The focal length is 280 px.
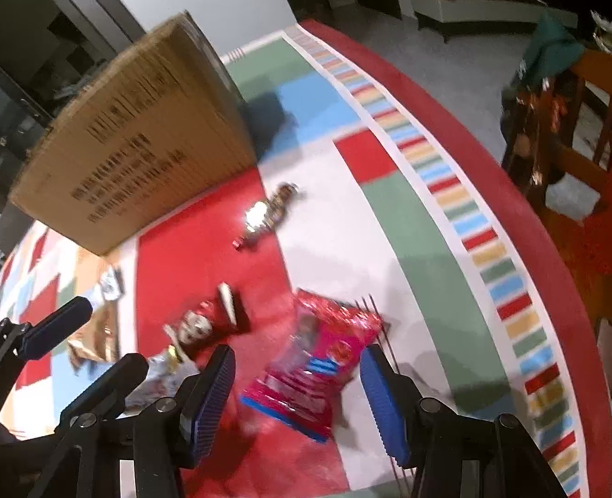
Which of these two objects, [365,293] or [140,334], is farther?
[140,334]

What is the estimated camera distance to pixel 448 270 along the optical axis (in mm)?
163

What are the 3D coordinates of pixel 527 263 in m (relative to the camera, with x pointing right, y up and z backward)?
(0.145, -0.006, -0.145)

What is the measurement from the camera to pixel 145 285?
243 mm

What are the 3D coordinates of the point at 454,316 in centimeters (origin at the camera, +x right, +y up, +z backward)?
(8.9, -3.9, -15.0)

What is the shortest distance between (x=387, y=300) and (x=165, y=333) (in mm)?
178

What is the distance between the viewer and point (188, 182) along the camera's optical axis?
24.8cm

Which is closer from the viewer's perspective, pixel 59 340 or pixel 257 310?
pixel 59 340

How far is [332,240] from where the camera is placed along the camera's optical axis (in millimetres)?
199

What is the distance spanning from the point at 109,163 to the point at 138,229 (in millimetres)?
99

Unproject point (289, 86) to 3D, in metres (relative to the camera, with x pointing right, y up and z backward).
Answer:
(-0.019, 0.207, -0.318)

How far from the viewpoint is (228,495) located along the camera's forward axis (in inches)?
5.31

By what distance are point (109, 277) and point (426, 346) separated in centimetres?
30.5

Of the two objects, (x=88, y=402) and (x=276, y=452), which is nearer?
(x=88, y=402)

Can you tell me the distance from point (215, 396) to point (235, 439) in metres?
0.10

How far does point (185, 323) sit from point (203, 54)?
0.742 ft

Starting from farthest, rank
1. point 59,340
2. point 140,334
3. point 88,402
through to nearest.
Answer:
point 140,334
point 59,340
point 88,402

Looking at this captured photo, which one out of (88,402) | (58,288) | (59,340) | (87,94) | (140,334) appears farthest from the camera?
(58,288)

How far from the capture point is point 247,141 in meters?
0.24

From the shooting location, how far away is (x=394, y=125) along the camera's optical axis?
0.23 metres

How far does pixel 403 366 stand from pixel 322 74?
33.3cm

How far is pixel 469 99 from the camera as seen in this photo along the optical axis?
1.18 metres

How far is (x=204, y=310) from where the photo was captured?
0.608 ft
